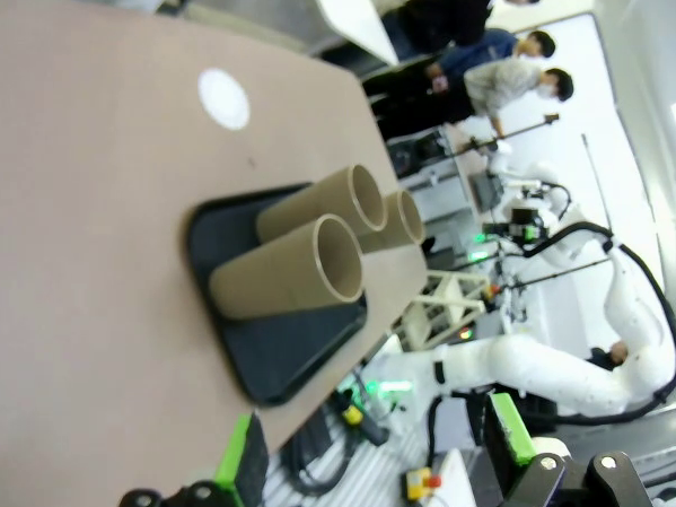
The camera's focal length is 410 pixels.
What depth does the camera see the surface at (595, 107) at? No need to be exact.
The surface at (595, 107) sits about 288 centimeters away.
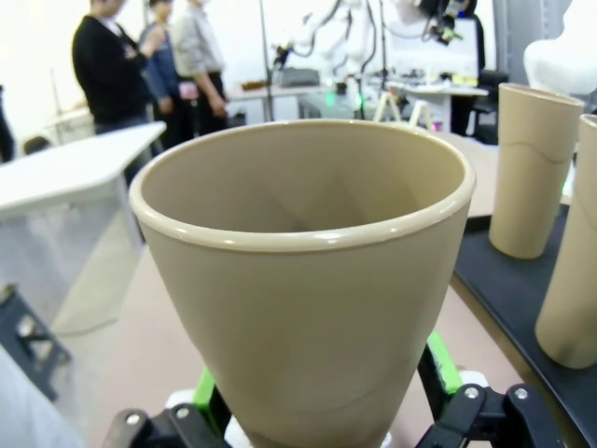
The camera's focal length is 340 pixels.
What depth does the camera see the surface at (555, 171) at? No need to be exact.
The surface at (555, 171) sits about 23 centimeters away.
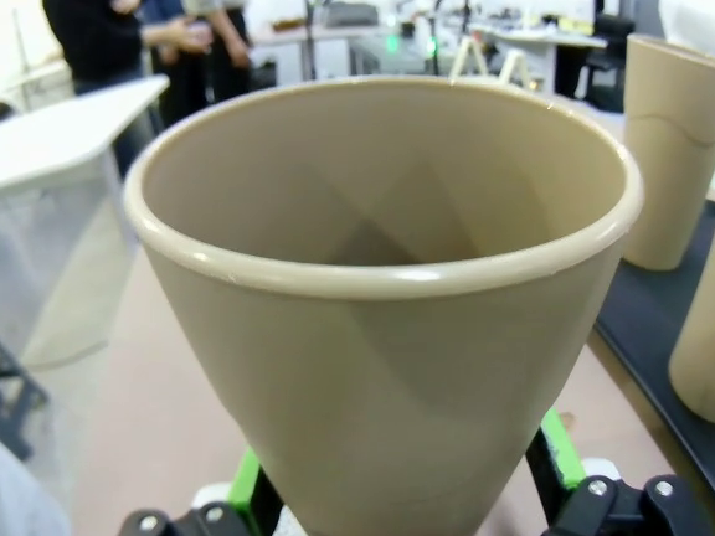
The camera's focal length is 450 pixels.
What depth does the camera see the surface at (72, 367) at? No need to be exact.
The surface at (72, 367) sits about 133 centimeters away.
